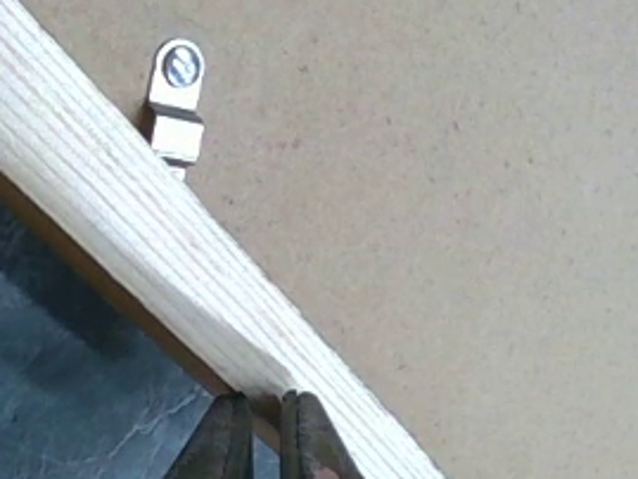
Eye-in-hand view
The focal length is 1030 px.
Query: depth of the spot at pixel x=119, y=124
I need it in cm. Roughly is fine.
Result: It's 12 centimetres away.
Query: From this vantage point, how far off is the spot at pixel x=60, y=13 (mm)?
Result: The spot at pixel x=60, y=13 sits about 123 millimetres away.
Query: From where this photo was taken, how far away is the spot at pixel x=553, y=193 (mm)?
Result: Depth: 193 millimetres.
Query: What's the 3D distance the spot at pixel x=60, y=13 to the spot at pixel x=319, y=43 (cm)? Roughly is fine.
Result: Just about 4 centimetres.
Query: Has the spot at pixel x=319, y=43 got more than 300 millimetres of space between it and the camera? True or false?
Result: false
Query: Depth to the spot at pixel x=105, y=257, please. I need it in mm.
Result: The spot at pixel x=105, y=257 sits about 124 millimetres away.
